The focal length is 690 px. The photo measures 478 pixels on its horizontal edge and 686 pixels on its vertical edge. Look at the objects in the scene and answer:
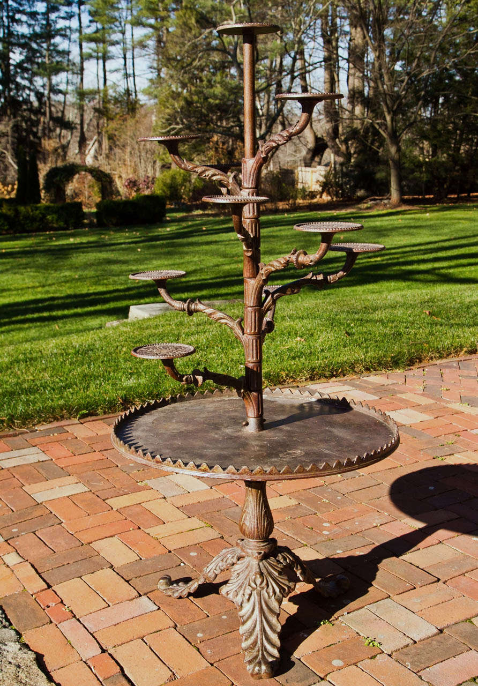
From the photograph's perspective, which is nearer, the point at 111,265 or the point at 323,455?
the point at 323,455

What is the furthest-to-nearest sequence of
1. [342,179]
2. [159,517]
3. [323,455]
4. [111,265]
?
[342,179]
[111,265]
[159,517]
[323,455]

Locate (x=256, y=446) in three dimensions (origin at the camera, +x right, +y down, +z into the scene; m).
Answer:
(0.06, 0.37, 2.46)

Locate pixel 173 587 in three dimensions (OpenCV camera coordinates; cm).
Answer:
(-27, 102, 286)

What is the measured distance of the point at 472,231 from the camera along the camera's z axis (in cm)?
1482

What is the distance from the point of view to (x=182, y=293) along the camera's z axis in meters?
9.52

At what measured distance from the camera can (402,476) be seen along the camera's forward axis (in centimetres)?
399

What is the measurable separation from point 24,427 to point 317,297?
4934 mm

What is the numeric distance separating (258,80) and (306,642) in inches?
1013

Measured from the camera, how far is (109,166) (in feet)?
95.0

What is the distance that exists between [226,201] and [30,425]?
3217mm

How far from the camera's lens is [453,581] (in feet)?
9.68

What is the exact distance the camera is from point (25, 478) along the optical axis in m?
3.99

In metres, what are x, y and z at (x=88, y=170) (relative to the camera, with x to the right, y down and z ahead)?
(-5.17, -5.90, 23.61)

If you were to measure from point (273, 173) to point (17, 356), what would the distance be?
1937 cm

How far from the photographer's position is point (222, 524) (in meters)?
3.47

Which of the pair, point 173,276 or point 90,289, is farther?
point 90,289

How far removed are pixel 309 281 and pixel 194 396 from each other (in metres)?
0.90

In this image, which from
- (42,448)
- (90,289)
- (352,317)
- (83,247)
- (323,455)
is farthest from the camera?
(83,247)

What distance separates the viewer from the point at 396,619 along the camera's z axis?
2691 millimetres

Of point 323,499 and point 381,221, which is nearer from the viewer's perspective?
point 323,499

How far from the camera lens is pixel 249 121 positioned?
2.46 m

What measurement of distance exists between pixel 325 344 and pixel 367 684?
407cm
